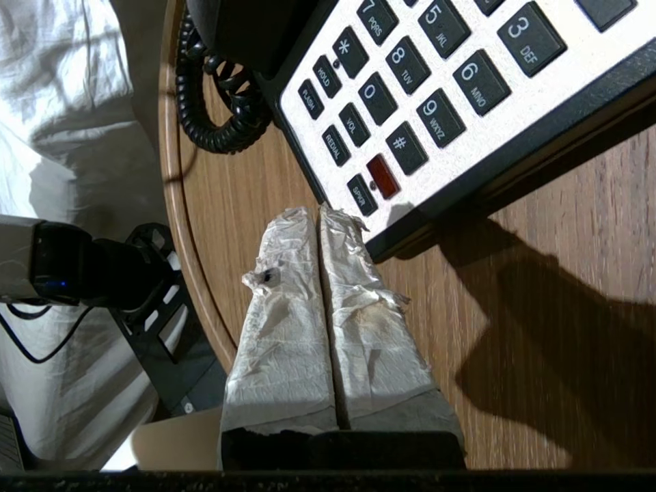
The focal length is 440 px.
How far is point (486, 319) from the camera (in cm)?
17.0
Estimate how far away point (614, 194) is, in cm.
13.1
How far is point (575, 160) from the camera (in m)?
0.136
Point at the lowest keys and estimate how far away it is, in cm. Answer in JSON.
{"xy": [336, 146], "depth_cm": 16.9}
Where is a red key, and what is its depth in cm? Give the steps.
Pixel: (383, 175)
Edge pixels: (372, 159), (393, 195)
Size in the image = sqrt((393 - 372)^2 + (195 - 159)^2) = 42 px
Real size: about 1.5 cm
Depth = focal length * real size / size in the image = 440 * 1.5 / 42 = 15.7 cm
